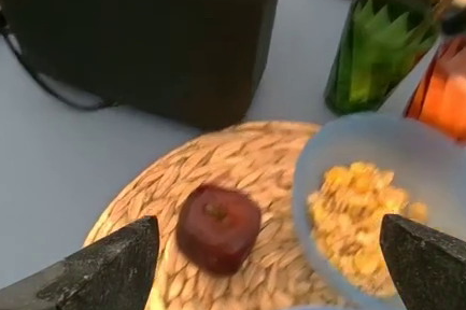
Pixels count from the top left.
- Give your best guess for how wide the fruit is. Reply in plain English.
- The real width of the fruit is roughly 0.052 m.
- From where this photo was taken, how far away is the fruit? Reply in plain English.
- In this image, the depth of the fruit is roughly 0.225 m.
